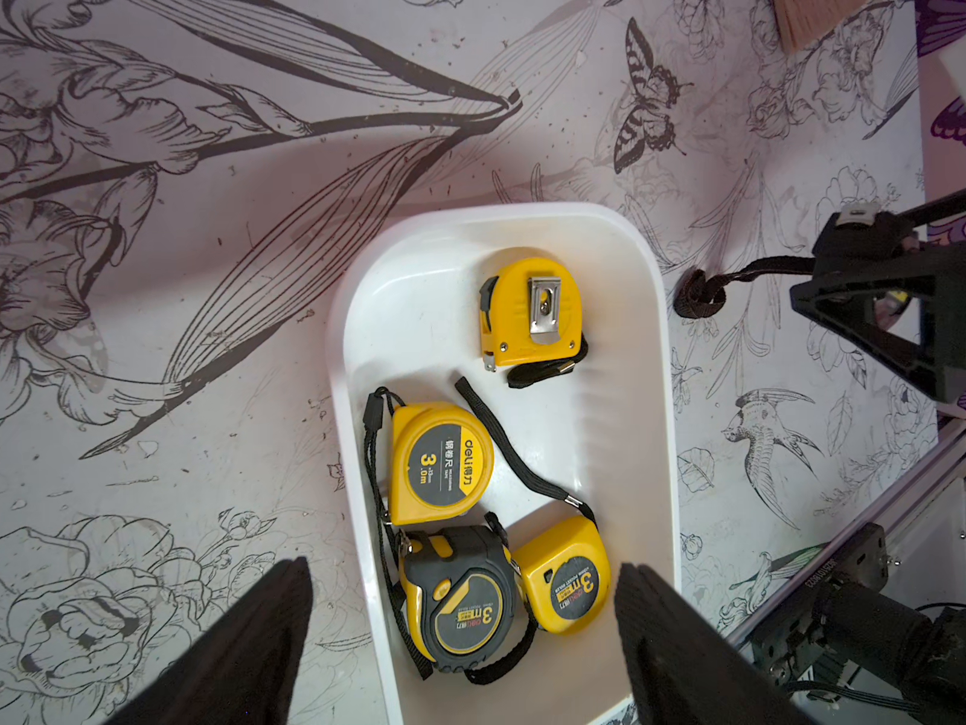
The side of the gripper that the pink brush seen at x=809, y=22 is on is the right.
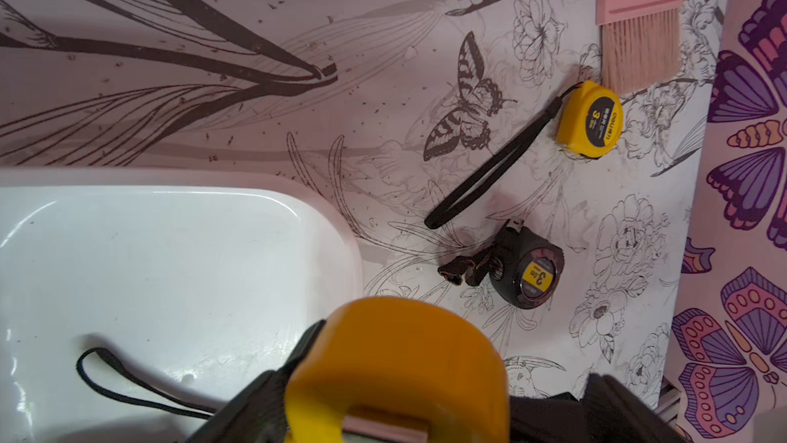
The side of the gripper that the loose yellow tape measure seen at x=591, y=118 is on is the right.
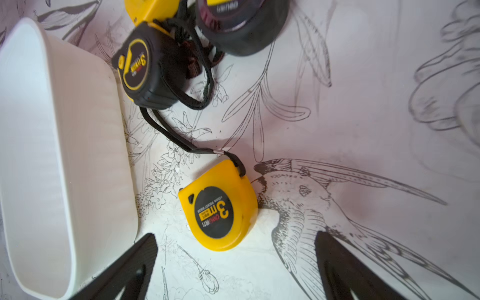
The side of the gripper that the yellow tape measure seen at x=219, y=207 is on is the left.
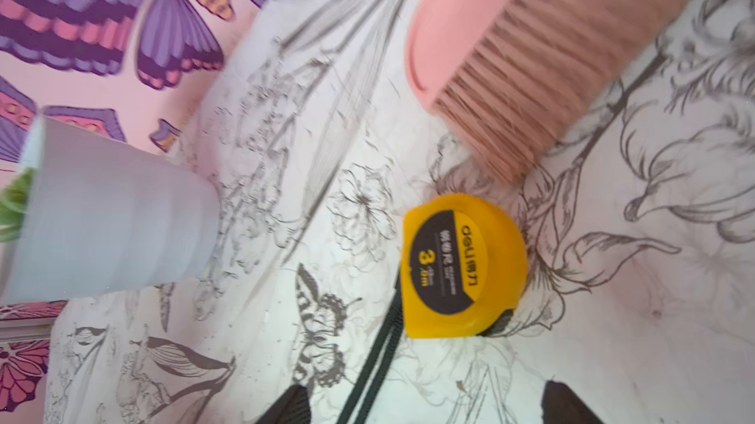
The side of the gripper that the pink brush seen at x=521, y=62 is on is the right.
